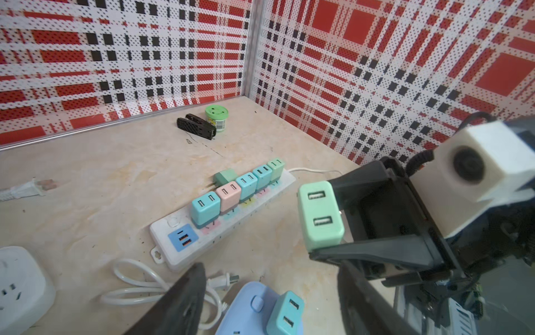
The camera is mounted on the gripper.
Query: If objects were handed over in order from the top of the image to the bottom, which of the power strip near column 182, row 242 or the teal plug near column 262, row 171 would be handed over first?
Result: The teal plug
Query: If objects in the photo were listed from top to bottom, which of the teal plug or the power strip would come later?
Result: The power strip
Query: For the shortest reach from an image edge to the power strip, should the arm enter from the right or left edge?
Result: Left
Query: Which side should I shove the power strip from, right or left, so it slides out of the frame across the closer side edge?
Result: Right
